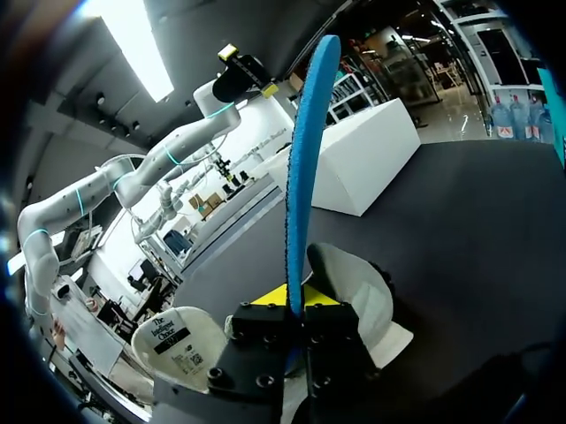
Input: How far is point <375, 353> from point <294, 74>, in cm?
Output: 505.9 cm
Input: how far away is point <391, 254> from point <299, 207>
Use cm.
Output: 20.1 cm
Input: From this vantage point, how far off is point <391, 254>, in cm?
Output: 22.3 cm
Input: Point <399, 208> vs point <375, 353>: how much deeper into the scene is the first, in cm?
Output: 15.7 cm
